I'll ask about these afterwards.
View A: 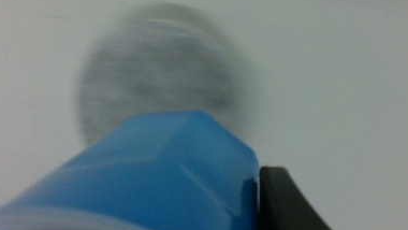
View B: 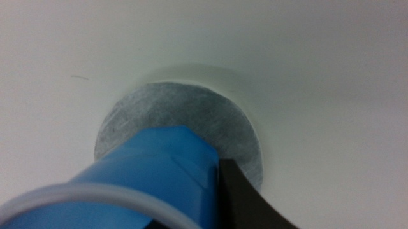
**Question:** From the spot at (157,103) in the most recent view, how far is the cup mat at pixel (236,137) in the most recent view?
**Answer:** 0.039m

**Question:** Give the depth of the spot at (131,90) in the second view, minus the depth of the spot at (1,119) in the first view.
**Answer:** -0.116m

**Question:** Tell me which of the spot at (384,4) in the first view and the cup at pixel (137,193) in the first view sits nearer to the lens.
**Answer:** the cup at pixel (137,193) in the first view

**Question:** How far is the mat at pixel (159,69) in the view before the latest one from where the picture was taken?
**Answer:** 0.227m

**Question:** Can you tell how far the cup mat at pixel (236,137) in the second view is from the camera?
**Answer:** 0.130m

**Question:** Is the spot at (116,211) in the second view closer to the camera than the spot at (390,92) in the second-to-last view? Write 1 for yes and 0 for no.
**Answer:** 1

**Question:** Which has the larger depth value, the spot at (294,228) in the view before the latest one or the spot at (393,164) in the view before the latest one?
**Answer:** the spot at (393,164) in the view before the latest one

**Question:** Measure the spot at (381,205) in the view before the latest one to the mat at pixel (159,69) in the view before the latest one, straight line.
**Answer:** 0.117m

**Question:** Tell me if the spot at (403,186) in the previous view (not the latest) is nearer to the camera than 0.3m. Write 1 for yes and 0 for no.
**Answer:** 1

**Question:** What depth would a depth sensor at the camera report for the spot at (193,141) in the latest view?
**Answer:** 0.129m

